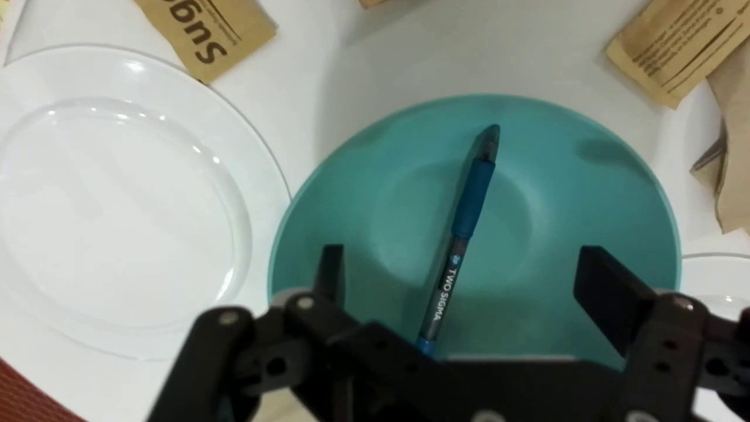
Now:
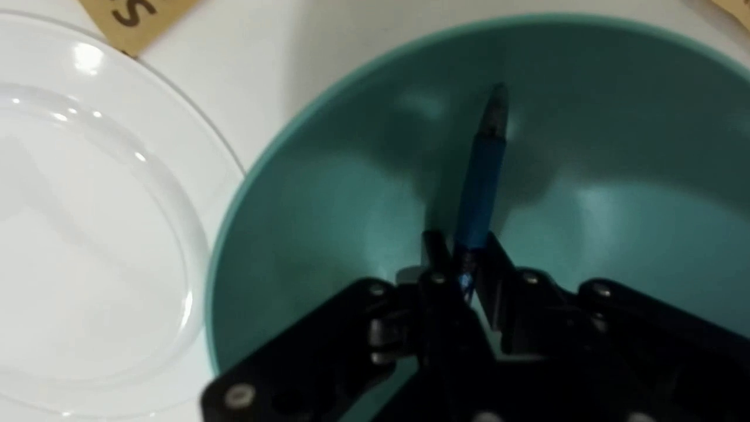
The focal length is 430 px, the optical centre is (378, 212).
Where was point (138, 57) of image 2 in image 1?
[209, 85]
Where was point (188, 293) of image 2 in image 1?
[233, 262]
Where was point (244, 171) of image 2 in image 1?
[282, 171]
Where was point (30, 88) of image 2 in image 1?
[126, 103]
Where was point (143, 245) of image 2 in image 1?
[201, 224]
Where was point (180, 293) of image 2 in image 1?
[226, 262]
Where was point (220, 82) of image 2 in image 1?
[269, 105]
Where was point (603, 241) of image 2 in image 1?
[545, 232]
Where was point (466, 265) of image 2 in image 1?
moved
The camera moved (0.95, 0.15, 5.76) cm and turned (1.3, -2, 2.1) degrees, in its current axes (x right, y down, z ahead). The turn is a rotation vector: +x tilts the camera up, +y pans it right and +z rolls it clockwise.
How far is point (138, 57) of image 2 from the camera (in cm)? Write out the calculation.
Same point in image 1: (209, 85)
Lens distortion: small
Without the rotation = (209, 85) rotated by (-1.3, 2, -2.1) degrees = (223, 103)
Disparity in x = 223 - 138 = 85 px
Pixels from centre = 223 - 378 = -155 px
Depth = (focal length * move right - pixels from centre * move ahead) / disparity = (430 * 0.95 - (-155) * 5.76) / 85 = (408.5 - (-892.8)) / 85 = 1301.3 / 85 = 15.3 cm
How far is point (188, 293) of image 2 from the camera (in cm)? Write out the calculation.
Same point in image 1: (233, 262)
Lens distortion: small
Without the rotation = (233, 262) rotated by (-1.3, 2, -2.1) degrees = (251, 276)
Disparity in x = 251 - 188 = 63 px
Pixels from centre = 251 - 378 = -127 px
Depth = (focal length * move right - pixels from centre * move ahead) / disparity = (430 * 0.95 - (-127) * 5.76) / 63 = (408.5 - (-731.52)) / 63 = 1140.02 / 63 = 18.1 cm
